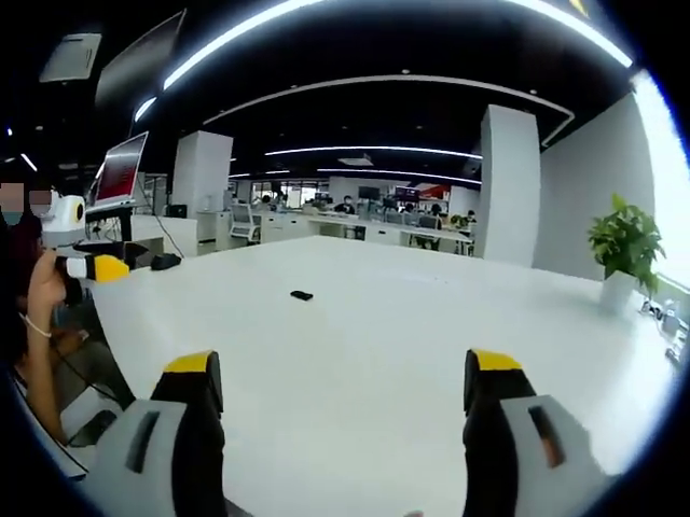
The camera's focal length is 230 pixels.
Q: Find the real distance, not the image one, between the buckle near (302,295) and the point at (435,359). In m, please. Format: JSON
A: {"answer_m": 0.264}
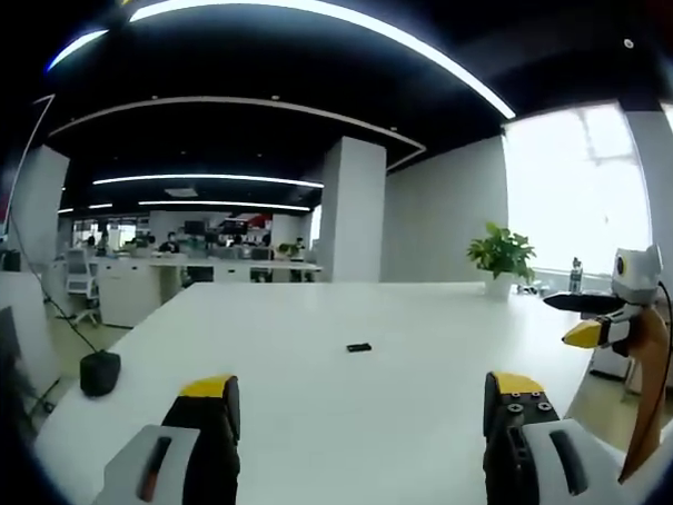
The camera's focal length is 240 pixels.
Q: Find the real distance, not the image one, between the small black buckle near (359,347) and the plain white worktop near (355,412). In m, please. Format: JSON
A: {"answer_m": 0.178}
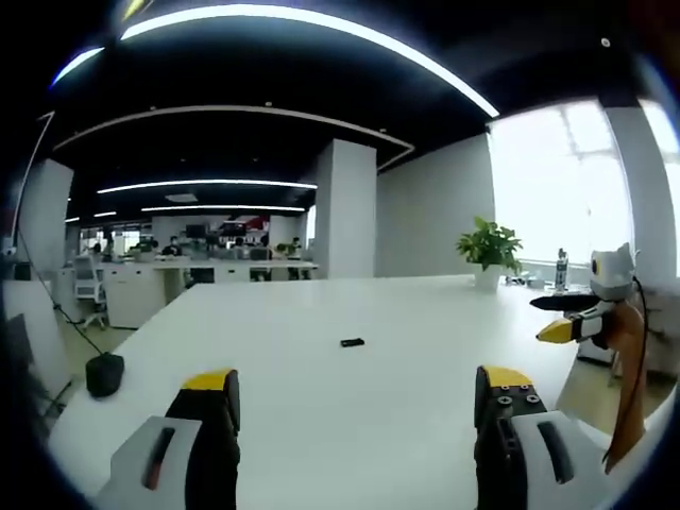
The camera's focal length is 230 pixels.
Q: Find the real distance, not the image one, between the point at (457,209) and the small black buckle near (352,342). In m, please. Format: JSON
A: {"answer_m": 2.733}
